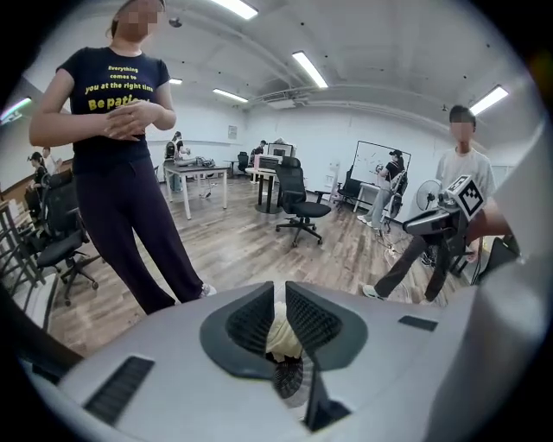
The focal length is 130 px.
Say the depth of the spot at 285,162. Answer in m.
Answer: 1.762 m.
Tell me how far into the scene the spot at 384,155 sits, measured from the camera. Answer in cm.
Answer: 212.6 cm.
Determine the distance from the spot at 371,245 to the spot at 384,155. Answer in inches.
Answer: 78.4 in.
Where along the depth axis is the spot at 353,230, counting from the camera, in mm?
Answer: 2157 mm.
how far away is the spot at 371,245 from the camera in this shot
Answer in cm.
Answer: 177.3 cm.
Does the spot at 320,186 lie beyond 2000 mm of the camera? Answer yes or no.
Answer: Yes.
